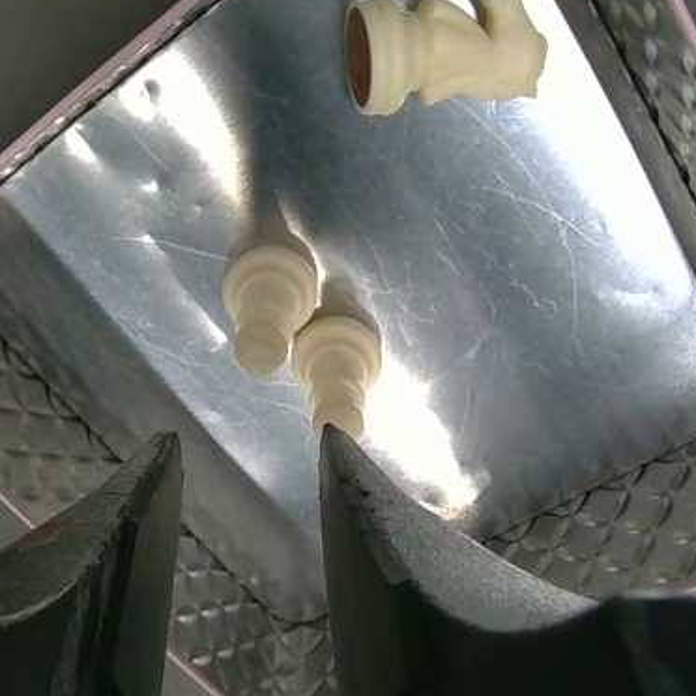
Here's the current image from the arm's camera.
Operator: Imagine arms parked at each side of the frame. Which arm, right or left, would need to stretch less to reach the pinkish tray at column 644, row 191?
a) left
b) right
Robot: b
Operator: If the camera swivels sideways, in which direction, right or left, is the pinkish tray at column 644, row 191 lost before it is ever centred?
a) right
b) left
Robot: b
